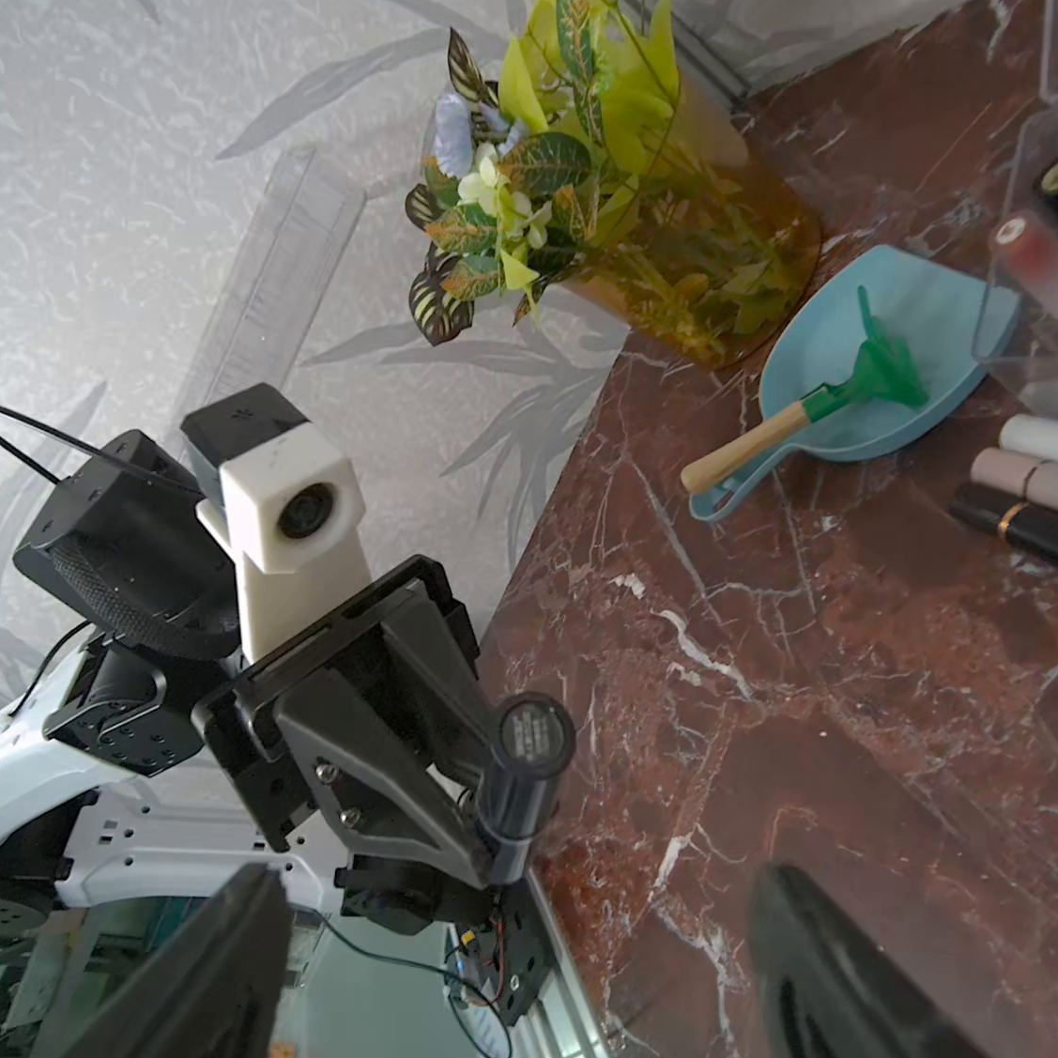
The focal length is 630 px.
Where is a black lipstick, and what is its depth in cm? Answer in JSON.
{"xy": [1046, 537], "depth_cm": 28.3}
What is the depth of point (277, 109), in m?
0.627
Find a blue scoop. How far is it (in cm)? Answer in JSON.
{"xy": [820, 350], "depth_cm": 45.9}
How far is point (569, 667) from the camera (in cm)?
60.1
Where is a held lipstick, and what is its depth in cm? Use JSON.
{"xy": [526, 770], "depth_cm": 14.1}
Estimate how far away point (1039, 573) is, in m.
0.297
